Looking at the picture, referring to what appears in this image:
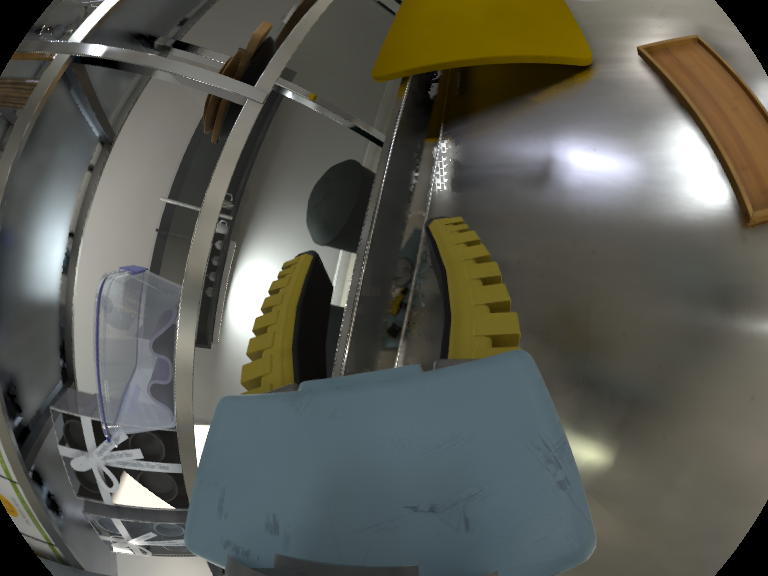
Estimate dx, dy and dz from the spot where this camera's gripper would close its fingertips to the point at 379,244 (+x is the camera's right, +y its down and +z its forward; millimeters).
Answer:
(-2, -44, 212)

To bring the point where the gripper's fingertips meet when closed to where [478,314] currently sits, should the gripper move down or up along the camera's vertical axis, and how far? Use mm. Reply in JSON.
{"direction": "down", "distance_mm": 22}

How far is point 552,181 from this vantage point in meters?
0.26

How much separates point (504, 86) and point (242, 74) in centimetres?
39.5

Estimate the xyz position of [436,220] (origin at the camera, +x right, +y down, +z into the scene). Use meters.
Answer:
(0.026, -0.033, 0.126)

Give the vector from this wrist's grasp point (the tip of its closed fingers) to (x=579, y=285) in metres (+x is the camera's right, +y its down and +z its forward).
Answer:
(0.208, 0.012, 0.083)

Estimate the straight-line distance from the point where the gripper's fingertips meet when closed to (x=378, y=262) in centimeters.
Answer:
21.5

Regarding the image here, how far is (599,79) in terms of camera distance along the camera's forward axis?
7.65 inches

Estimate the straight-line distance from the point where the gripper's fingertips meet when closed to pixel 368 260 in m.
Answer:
0.20

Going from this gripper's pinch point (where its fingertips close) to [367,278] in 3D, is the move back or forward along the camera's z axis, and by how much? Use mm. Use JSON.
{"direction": "forward", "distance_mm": 205}

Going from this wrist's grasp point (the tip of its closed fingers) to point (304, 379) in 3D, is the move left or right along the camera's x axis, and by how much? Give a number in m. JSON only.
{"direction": "left", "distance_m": 0.020}

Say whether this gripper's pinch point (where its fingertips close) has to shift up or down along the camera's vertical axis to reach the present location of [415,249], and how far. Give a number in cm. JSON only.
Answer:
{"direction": "up", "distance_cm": 4.4}

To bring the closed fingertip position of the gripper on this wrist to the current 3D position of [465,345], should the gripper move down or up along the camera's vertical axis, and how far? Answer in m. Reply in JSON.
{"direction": "down", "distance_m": 0.029}

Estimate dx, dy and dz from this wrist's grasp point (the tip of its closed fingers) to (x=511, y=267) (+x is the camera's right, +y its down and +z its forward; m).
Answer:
(0.155, -0.010, 0.148)

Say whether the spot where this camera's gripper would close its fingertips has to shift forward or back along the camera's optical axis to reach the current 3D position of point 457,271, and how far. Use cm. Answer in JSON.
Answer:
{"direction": "back", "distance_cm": 4.9}

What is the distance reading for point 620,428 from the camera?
0.16 meters

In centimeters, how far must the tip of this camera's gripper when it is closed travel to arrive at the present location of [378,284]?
21.8

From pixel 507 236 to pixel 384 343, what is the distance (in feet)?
0.73

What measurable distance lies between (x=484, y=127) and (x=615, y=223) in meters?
0.25

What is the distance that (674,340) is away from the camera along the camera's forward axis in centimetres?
13.4
